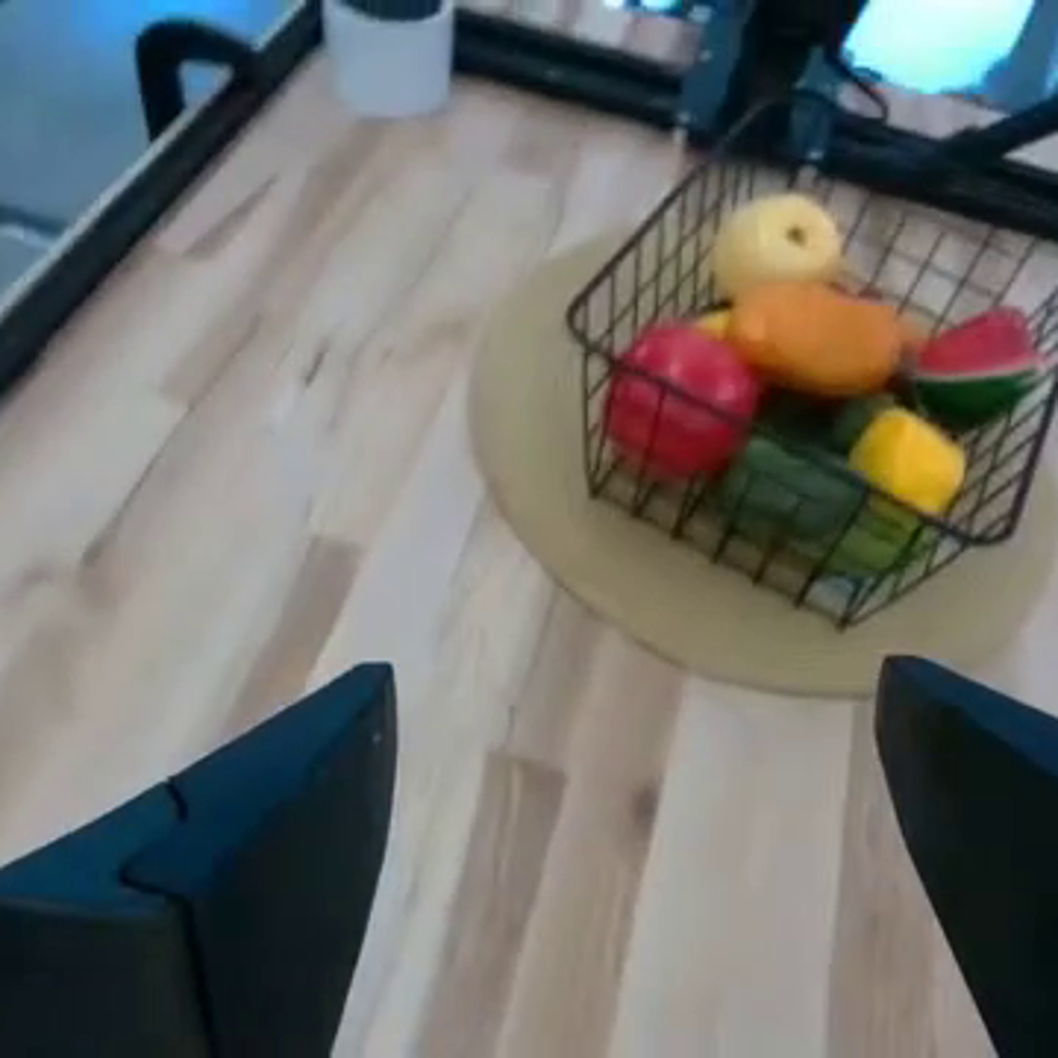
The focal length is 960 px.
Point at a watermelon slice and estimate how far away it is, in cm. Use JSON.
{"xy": [974, 365], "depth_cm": 51.1}
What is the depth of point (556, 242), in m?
0.676
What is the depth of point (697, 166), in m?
0.760
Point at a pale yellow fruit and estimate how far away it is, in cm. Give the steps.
Location: (780, 236)
Endpoints: (712, 254), (840, 230)
Apparent size = √((840 − 712)² + (254 − 230)²) = 130 px
Physical size ≈ 7.5 cm
Depth = focal length × physical size ÷ apparent size = 960 × 7.5 ÷ 130 = 55.4 cm
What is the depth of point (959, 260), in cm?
73.8
